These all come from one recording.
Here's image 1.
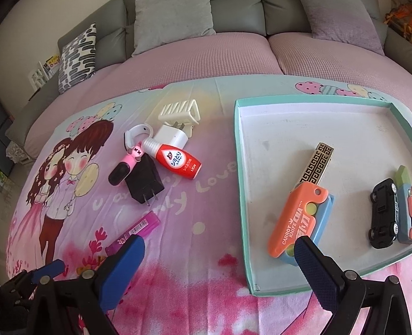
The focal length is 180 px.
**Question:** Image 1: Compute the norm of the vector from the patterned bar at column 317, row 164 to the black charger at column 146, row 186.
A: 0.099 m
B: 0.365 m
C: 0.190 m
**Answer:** C

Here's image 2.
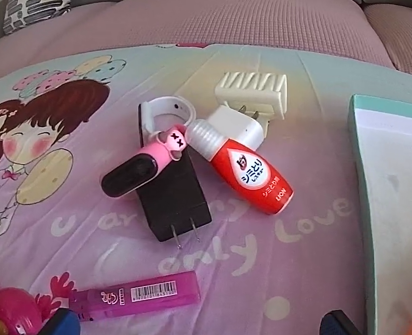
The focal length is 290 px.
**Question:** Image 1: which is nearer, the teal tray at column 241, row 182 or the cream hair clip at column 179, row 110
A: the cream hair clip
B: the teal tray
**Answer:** B

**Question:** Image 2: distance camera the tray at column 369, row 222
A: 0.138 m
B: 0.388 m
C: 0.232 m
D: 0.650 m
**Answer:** A

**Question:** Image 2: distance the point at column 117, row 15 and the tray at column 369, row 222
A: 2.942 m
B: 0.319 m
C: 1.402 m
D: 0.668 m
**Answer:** D

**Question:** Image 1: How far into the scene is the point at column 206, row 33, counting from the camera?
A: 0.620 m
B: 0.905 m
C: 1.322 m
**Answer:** A

